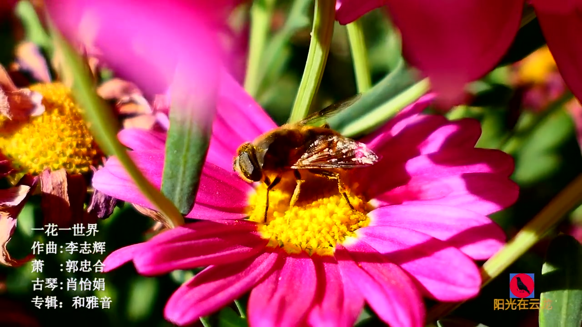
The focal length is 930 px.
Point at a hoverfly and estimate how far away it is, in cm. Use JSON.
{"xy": [303, 153], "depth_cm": 10.1}
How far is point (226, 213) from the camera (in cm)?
9.9
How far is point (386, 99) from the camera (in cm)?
9.8
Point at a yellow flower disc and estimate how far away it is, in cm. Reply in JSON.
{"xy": [308, 215], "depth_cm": 9.9}
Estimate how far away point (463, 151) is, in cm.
9.3
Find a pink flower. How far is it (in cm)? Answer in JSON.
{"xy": [323, 225], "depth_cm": 9.8}
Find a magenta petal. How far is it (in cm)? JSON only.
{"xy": [153, 172], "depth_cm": 9.1}
